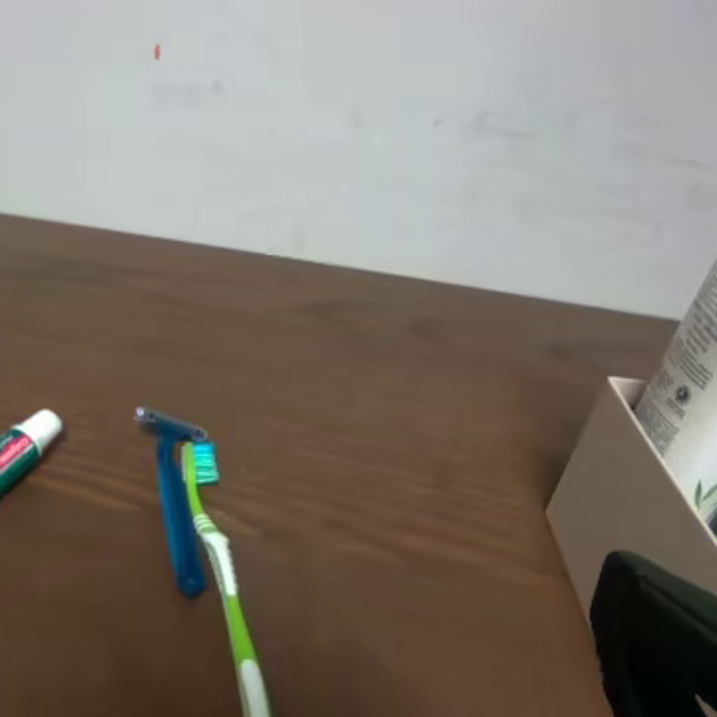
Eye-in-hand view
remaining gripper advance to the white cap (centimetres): 22.4
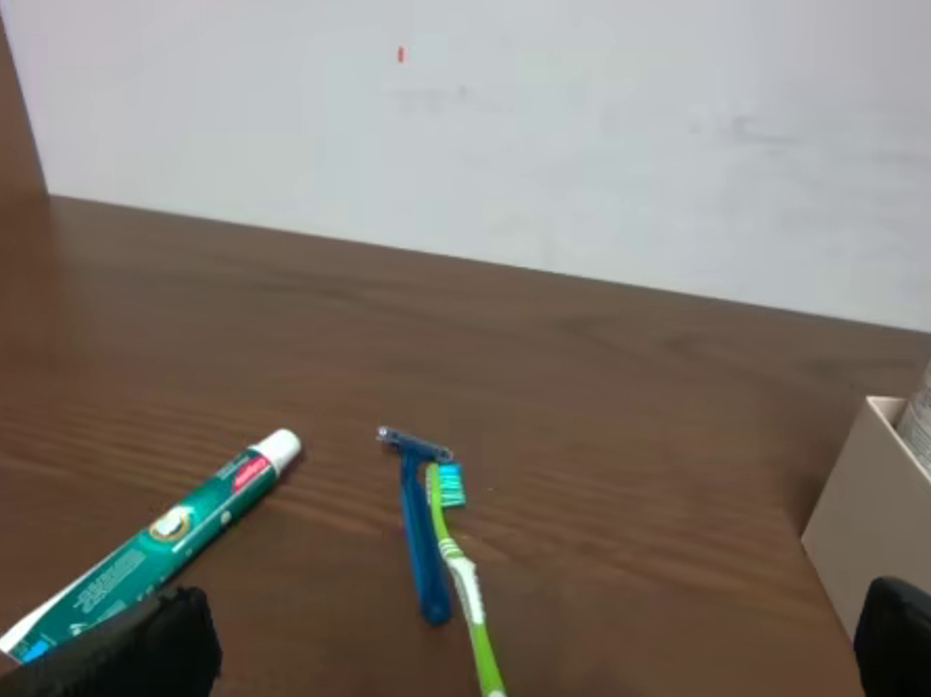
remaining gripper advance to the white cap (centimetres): 22.5
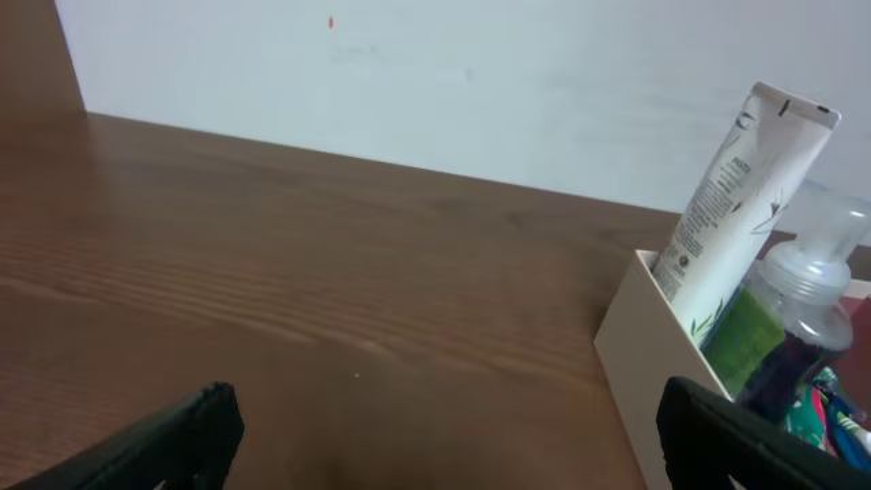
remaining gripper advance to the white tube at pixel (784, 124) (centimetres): 15.9
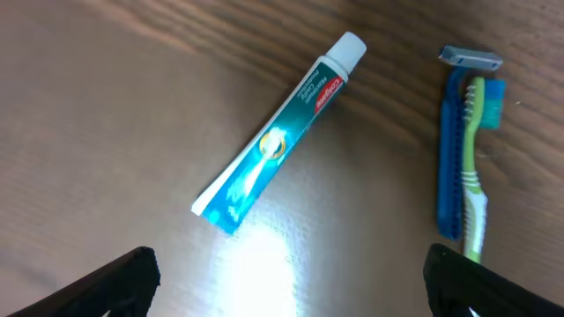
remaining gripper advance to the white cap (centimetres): 9.9
